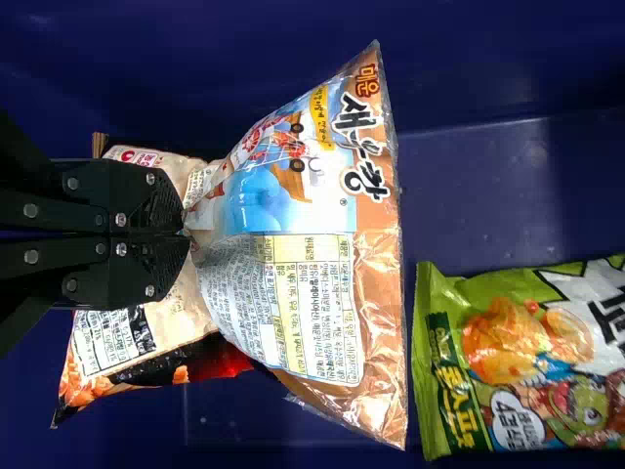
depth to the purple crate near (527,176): 25.9 cm
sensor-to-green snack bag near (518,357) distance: 21.1 cm
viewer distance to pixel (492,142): 26.5 cm
